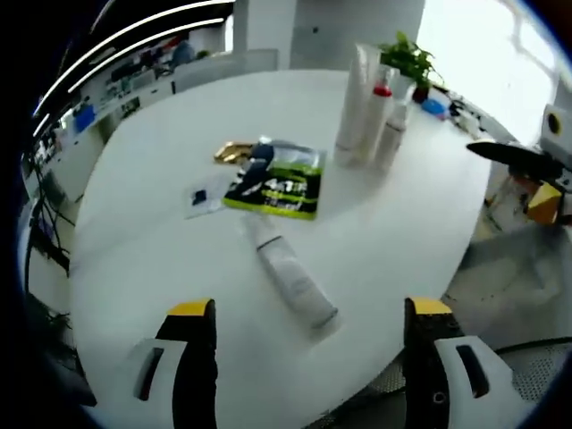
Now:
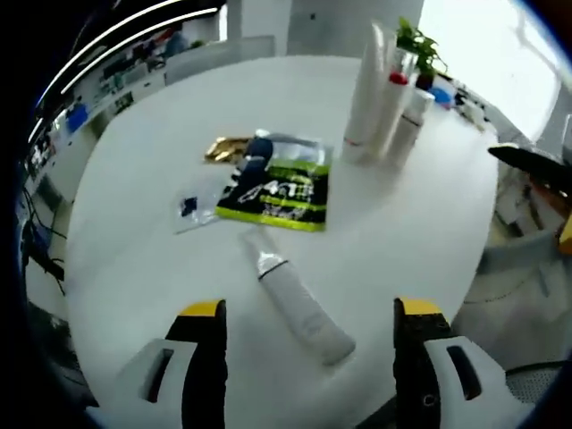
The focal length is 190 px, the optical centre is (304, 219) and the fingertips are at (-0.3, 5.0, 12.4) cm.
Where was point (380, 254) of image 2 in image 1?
[365, 241]
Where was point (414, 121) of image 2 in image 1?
[396, 127]
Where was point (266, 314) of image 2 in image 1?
[263, 288]
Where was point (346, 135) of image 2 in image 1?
[337, 141]
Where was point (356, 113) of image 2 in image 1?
[344, 121]
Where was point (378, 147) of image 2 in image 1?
[366, 152]
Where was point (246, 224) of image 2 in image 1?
[249, 212]
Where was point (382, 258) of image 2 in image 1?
[367, 245]
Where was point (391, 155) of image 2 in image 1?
[377, 159]
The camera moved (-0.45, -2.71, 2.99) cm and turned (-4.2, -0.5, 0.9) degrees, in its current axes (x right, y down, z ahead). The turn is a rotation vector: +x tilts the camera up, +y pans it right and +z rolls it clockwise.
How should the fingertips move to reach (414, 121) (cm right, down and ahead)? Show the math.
Same point in image 1: (396, 127)
Lens distortion: too large to triangulate
Estimated depth ≈ 17.6 cm
Right of the camera ≈ 13.0 cm
Down from the camera ≈ -11.7 cm
From the fingertips = (right, down, depth) - fingertips = (13.0, -11.7, 17.6) - (-0.3, 5.0, 12.4) = (13.3, -16.7, 5.2) cm
Between the fingers? no
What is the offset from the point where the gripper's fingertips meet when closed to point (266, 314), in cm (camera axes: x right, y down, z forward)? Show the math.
Same point in image 1: (263, 288)
Lens distortion: too large to triangulate
Estimated depth ≈ 13.9 cm
Right of the camera ≈ -3.1 cm
Down from the camera ≈ 7.7 cm
From the fingertips = (right, down, depth) - fingertips = (-3.1, 7.7, 13.9) - (-0.3, 5.0, 12.4) = (-2.8, 2.7, 1.5) cm
Between the fingers? no
